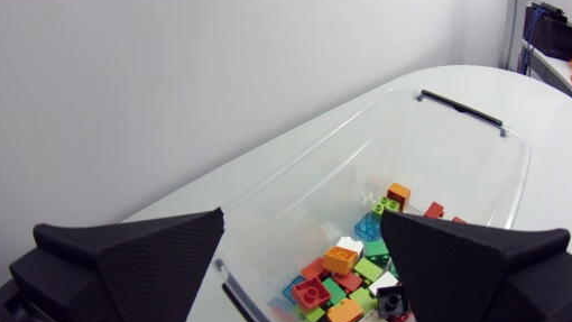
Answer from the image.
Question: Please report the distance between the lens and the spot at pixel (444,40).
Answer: I'd estimate 27.3 inches.

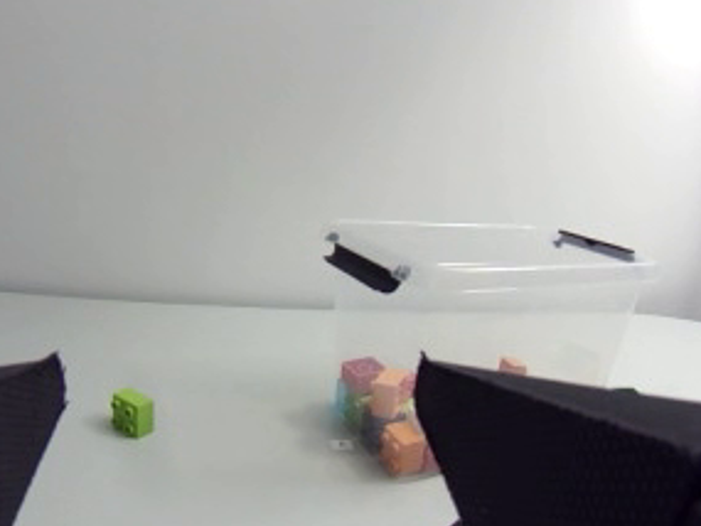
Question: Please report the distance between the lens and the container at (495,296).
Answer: I'd estimate 15.0 inches.

